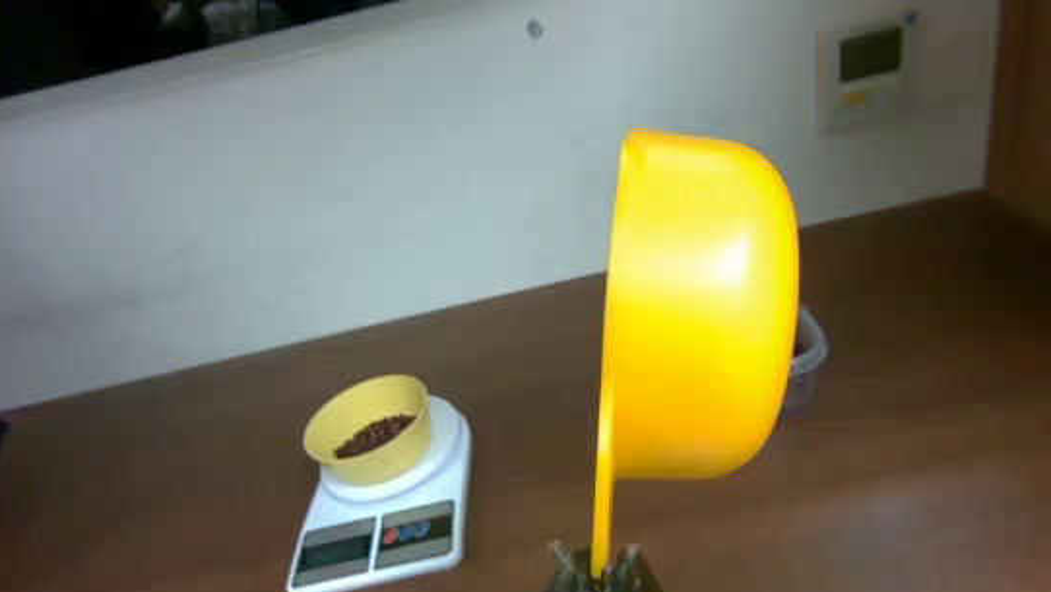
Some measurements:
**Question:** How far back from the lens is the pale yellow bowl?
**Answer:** 64.6 centimeters

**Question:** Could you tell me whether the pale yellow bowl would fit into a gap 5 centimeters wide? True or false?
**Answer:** false

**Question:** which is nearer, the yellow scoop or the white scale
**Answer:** the yellow scoop

